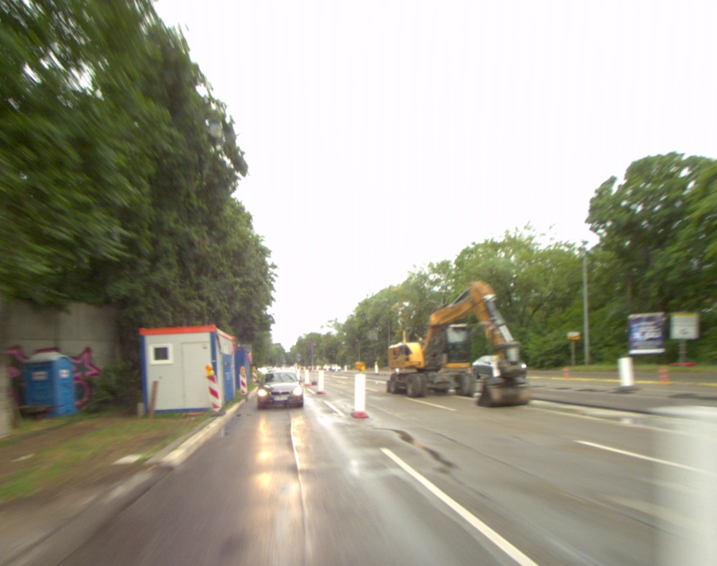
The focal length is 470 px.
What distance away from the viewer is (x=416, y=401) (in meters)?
19.4

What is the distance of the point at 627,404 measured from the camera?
50.9 ft

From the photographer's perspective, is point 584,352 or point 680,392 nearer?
point 680,392

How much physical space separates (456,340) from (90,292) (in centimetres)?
1587

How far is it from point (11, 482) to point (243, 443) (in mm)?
4574

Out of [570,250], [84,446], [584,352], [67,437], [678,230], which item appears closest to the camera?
[84,446]

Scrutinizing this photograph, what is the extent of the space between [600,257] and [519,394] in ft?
108

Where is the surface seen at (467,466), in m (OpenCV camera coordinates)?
(1.70, 2.95, 7.47)

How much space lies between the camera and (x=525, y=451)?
8608 millimetres

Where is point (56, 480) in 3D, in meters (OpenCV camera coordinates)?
(-4.61, 2.94, 6.10)

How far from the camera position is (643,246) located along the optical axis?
40.0m

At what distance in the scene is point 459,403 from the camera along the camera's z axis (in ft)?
57.1

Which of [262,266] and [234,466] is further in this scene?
[262,266]

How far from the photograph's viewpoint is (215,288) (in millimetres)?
24664

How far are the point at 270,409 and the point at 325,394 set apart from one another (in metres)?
8.59

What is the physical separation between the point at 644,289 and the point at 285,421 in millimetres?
34709

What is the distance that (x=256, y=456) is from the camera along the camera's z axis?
324 inches

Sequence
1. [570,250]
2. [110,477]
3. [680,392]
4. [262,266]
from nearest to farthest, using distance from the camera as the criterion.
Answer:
[110,477], [680,392], [570,250], [262,266]

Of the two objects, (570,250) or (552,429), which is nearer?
(552,429)

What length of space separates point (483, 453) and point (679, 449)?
10.1 ft

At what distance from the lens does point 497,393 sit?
14.8 meters

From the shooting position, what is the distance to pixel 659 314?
3465cm

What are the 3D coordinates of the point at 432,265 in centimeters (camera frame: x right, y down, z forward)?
(1029, -215, 7557)
